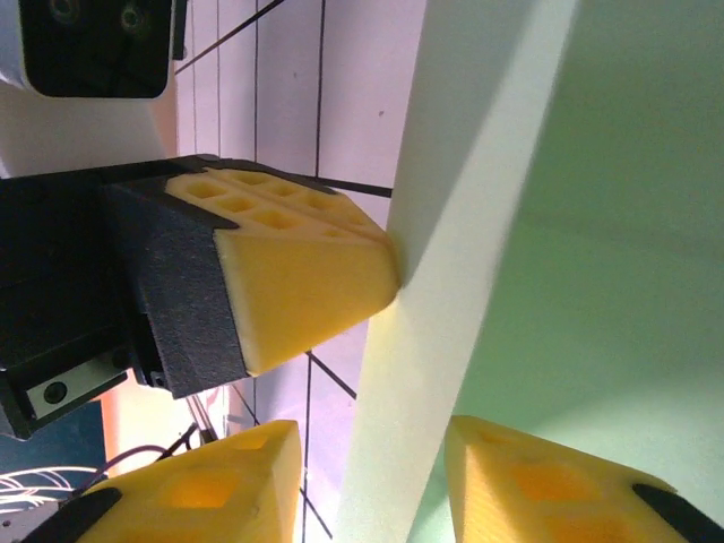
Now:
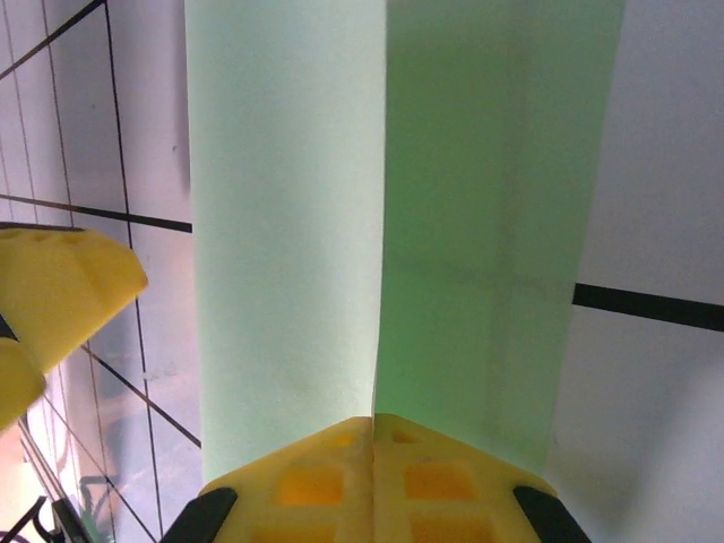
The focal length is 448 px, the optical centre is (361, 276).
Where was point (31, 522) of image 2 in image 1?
[183, 444]
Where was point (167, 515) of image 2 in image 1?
[313, 461]
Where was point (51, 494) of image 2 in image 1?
[198, 422]
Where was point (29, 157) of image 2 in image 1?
[221, 123]
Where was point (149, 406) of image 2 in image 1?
[311, 360]
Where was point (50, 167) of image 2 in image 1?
[240, 132]
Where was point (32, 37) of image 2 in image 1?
[241, 14]
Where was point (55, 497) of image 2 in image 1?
[202, 425]
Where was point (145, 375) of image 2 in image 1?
hidden
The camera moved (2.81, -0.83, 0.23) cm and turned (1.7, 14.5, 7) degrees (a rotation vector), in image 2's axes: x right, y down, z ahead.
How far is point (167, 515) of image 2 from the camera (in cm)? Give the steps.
In image 1: (313, 461)
Lens distortion: small
With the camera's turn undone = (313, 461) rotated by (-1.7, -14.5, -7) degrees = (217, 500)
Parallax in x = 217 - 167 = 50 px
Pixels from centre = 217 - 361 = -144 px
Depth = (focal length * move right - pixels from centre * move ahead) / parallax = (448 * 2.81 - (-144) * 0.23) / 50 = (1258.88 - (-33.12)) / 50 = 1292 / 50 = 25.8 cm
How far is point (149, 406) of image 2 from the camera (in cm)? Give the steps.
In image 1: (311, 360)
Lens distortion: small
With the camera's turn undone = (311, 360) rotated by (-1.7, -14.5, -7) degrees = (202, 393)
Parallax in x = 202 - 149 = 53 px
Pixels from centre = 202 - 361 = -159 px
Depth = (focal length * move right - pixels from centre * move ahead) / parallax = (448 * 2.81 - (-159) * 0.23) / 53 = (1258.88 - (-36.57)) / 53 = 1295.45 / 53 = 24.4 cm
